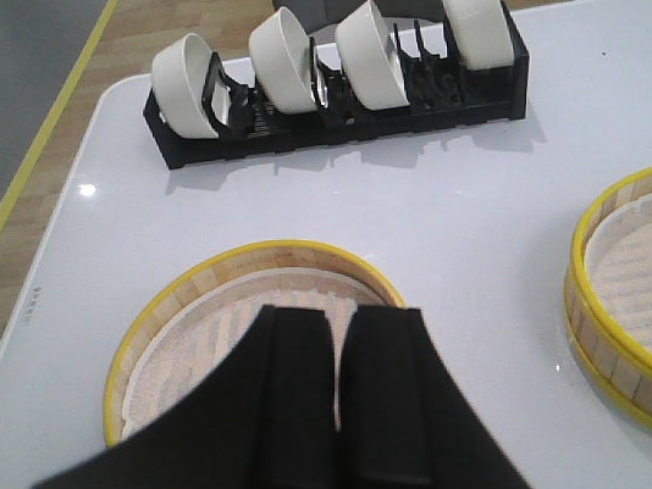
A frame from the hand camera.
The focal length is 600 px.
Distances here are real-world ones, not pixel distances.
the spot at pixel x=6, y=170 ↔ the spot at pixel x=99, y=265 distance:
184.0 centimetres.
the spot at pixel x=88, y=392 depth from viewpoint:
50.6 centimetres.
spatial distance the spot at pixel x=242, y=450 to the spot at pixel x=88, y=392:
48.1 centimetres.
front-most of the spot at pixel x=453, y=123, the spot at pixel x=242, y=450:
The spot at pixel x=242, y=450.
